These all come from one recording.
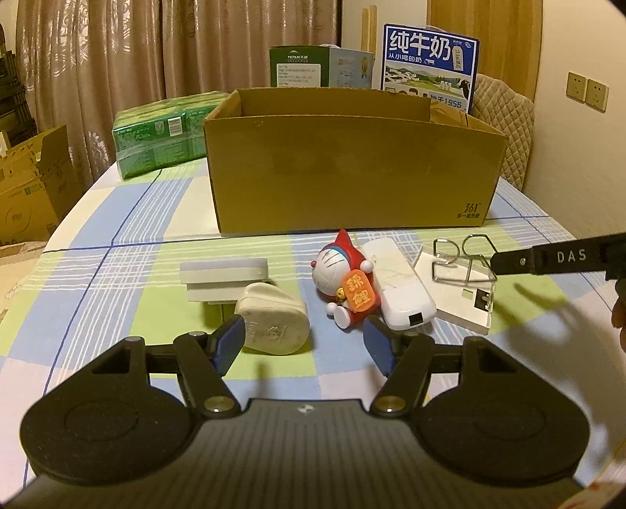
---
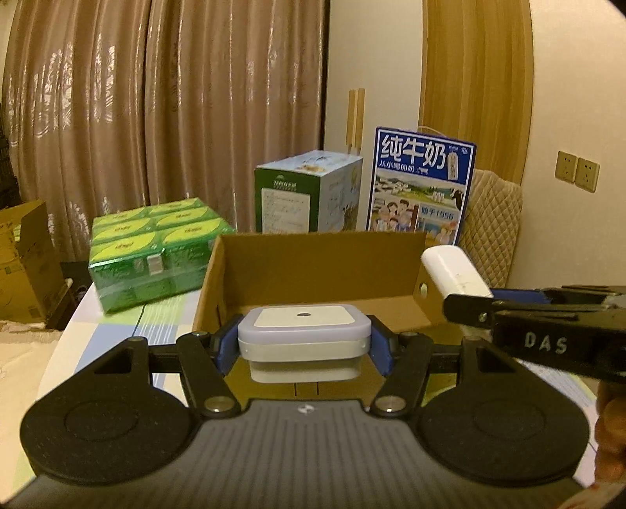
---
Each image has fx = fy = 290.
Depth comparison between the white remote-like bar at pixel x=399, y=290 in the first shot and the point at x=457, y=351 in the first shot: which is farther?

white remote-like bar at pixel x=399, y=290 in the first shot

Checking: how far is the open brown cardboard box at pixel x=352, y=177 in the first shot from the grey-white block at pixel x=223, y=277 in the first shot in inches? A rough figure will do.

6

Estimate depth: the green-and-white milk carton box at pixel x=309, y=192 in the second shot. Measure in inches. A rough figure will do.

18

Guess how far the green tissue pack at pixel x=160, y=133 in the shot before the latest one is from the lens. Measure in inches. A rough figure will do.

17

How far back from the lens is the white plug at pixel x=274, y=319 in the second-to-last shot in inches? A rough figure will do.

7

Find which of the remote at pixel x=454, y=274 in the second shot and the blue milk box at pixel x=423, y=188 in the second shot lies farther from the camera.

blue milk box

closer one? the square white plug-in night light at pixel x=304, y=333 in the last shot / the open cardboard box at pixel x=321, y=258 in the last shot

square white plug-in night light

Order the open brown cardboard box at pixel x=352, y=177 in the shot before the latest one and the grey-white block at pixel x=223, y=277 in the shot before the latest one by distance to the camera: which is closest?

grey-white block

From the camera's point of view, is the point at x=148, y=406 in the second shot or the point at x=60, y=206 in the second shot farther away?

point at x=60, y=206 in the second shot

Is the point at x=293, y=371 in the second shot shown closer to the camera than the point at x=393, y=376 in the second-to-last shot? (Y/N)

N

